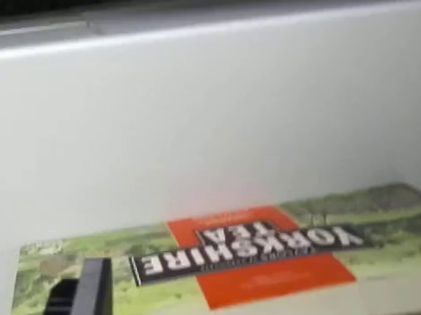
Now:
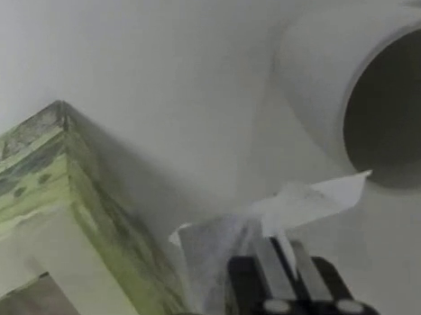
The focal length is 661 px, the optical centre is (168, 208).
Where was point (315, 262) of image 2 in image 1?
on the gripper
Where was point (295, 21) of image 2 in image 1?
out of view
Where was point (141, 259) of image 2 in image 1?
out of view
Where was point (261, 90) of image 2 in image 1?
out of view
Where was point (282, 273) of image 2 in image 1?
on the gripper
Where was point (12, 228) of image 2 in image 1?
out of view
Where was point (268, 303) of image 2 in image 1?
on the gripper
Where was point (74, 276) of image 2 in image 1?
out of view
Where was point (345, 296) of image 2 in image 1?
on the gripper
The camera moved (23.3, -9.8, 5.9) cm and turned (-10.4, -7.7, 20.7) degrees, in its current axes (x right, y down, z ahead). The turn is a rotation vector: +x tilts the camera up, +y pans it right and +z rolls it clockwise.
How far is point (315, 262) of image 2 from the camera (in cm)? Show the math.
In image 1: it moves with the camera, so can't triangulate
Estimated depth ≈ 15.6 cm
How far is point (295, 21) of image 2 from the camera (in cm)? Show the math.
In image 1: out of view, so can't triangulate
Estimated depth ≈ 33.6 cm
